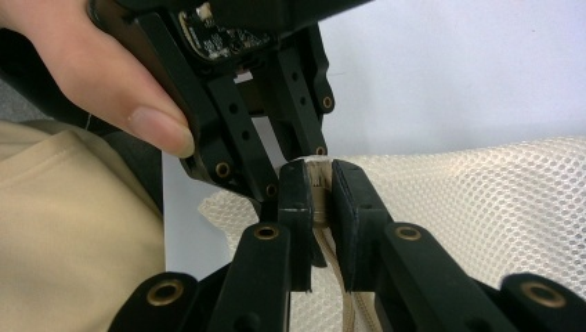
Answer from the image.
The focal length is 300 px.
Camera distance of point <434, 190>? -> Roughly 16.9 centimeters.
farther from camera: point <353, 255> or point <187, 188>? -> Point <187, 188> is more distant.
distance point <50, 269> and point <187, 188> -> They're about 9.6 centimeters apart.
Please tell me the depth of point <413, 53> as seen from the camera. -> Close to 20.9 centimeters.
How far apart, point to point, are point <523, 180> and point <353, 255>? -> The distance is about 14.1 centimeters.
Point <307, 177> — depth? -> Looks like 8.8 centimeters.
